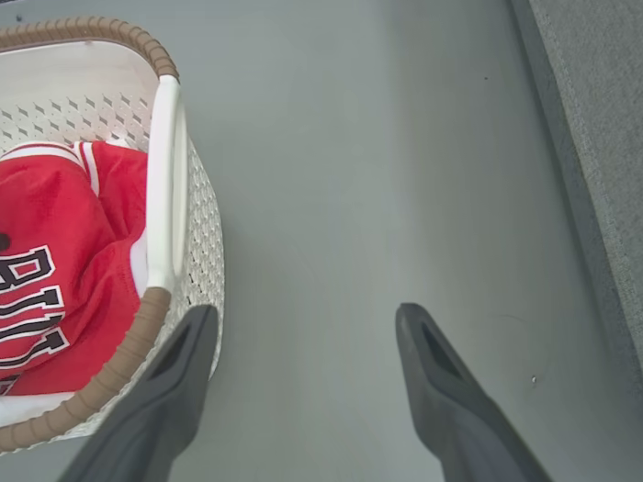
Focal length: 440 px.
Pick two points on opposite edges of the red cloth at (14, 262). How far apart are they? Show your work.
True size ≈ 15.2 cm
Endpoints: (6, 393), (23, 145)
Size in pixels = √((23 − 6)² + (393 − 145)²) = 249 px
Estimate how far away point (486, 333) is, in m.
0.30
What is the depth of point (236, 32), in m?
0.41
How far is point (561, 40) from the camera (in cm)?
21.7
